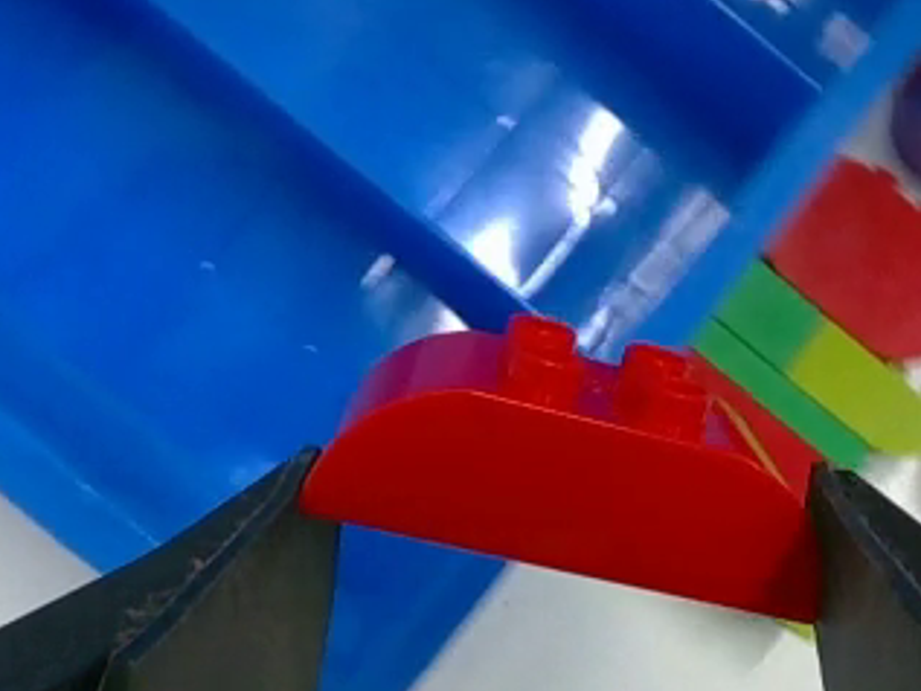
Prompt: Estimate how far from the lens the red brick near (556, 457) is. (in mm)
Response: That's 129 millimetres.

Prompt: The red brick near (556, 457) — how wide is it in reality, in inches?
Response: Close to 1.0 inches.

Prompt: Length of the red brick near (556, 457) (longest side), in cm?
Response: It's about 5.4 centimetres long.

